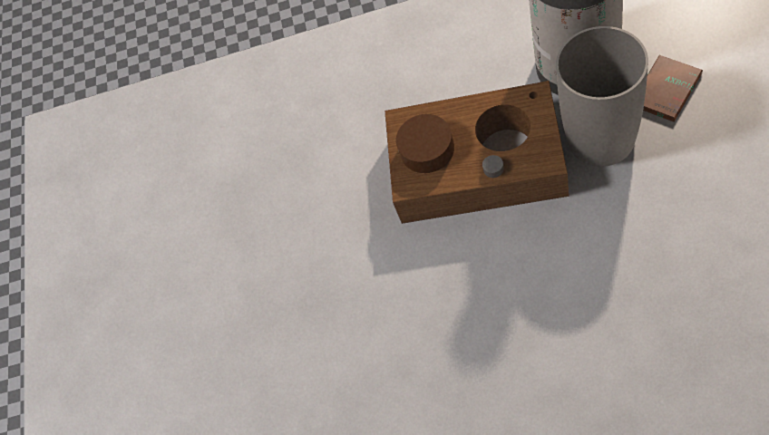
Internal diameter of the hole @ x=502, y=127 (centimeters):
4.3 centimetres
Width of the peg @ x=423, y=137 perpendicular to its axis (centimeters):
4.3 centimetres
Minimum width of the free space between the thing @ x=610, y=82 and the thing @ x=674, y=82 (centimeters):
1.1 centimetres
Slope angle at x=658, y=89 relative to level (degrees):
0°
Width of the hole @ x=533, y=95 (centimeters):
0.7 centimetres
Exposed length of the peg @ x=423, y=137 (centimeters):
1.8 centimetres
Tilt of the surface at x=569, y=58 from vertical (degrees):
0°
